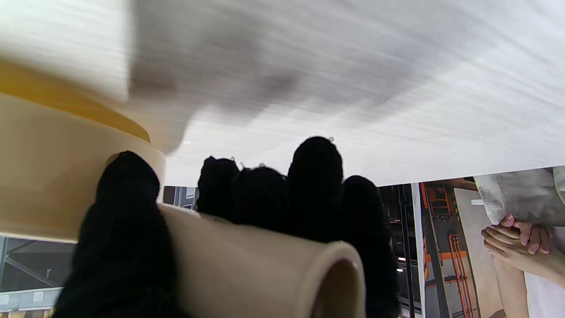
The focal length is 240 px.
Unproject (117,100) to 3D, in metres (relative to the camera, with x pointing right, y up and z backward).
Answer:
(-0.065, 0.026, -0.099)

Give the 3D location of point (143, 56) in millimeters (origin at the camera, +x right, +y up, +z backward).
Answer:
(-41, 34, -75)

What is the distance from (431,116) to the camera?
0.389ft

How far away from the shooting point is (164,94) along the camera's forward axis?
9.7cm

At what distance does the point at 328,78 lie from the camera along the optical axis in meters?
0.087

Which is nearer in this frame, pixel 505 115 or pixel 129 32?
pixel 129 32

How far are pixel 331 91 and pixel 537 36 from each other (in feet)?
0.197

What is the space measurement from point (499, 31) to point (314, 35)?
0.165ft

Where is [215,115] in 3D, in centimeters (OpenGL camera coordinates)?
(-2.9, 2.3, -11.7)

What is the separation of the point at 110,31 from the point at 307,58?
0.184 ft

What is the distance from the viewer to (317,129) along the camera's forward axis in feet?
0.439

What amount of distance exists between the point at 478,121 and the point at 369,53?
0.093 m

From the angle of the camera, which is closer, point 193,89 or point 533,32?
point 533,32

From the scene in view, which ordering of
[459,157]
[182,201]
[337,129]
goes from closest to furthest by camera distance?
[337,129], [459,157], [182,201]

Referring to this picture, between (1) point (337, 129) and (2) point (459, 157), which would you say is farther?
(2) point (459, 157)

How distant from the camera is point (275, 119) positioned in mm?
123

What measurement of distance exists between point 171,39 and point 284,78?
0.125ft

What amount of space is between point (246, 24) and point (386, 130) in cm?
10.5

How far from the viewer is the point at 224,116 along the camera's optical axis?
11.8 centimetres

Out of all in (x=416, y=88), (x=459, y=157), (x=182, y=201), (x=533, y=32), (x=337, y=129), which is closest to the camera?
(x=533, y=32)

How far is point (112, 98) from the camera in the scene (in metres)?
0.098

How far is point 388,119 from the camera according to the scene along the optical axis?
0.122 metres

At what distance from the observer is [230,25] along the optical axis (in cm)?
6.3
